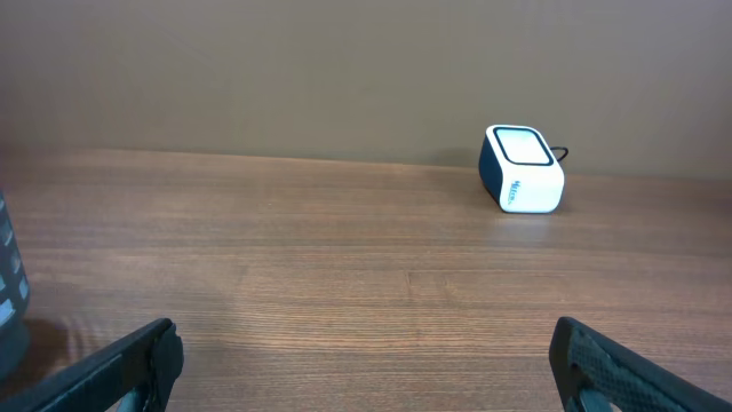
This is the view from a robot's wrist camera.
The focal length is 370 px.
The camera's distance to the surface at (x=396, y=66) comes out to 56.8 centimetres.
From the far-edge barcode scanner at (x=523, y=171) to the surface at (x=347, y=82) it is 29.2 centimetres.
From the look of it, the far-edge barcode scanner at (x=523, y=171) is 49.0 centimetres from the camera.
From where the picture was taken, the surface at (x=49, y=366) is about 26.4 centimetres away.
The camera is separated from the surface at (x=399, y=183) by 56.4 centimetres.
Between the surface at (x=402, y=180) and the surface at (x=468, y=387), the lens is nearest to the surface at (x=468, y=387).
The camera's distance to the surface at (x=318, y=175) comes out to 56.7 centimetres.
Measured from the camera, the surface at (x=347, y=82) is 57.7 centimetres away.
